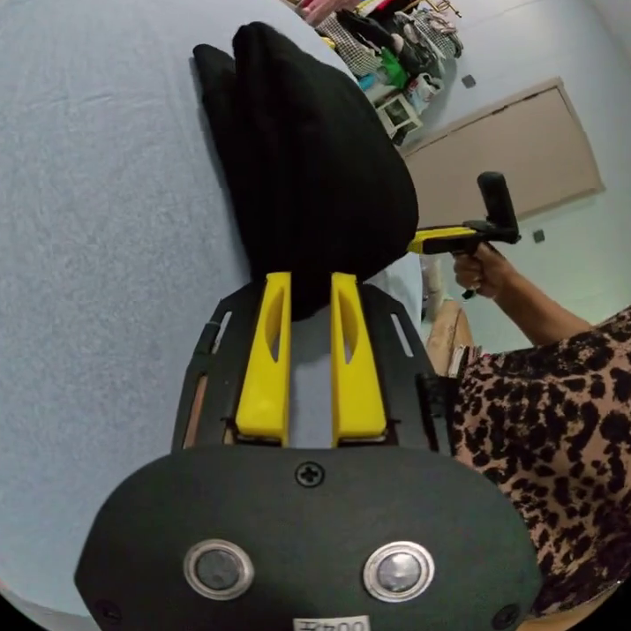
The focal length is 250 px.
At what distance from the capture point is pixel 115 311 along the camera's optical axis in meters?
0.11

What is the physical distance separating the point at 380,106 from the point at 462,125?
2.146 feet

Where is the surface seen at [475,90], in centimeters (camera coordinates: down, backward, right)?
(-158.1, -108.9, 120.4)

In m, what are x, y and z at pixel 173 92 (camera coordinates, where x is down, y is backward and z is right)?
(-0.187, -0.135, -0.125)

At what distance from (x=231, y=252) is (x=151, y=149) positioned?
9.9 centimetres

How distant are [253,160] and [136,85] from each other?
13.1 cm

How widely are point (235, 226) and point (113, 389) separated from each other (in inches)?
5.46

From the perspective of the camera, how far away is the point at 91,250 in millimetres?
101

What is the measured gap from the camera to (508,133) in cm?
113.8

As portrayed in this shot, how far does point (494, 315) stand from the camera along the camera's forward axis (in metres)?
1.67

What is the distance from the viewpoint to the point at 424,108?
123.2cm

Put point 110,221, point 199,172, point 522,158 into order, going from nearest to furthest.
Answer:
point 110,221 → point 199,172 → point 522,158

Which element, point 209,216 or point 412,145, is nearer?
point 209,216

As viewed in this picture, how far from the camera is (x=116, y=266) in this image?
0.11 meters

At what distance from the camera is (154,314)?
12.8 cm

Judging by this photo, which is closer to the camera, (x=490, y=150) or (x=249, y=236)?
(x=249, y=236)

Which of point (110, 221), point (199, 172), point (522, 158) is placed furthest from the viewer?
point (522, 158)

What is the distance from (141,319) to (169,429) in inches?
2.58

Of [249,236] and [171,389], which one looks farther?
[249,236]

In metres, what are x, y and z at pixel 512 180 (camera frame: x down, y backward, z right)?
(-0.929, -1.302, 1.469)

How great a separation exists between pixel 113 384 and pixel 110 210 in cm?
10.0

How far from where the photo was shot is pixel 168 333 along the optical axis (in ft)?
0.43

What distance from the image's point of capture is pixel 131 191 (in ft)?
0.39
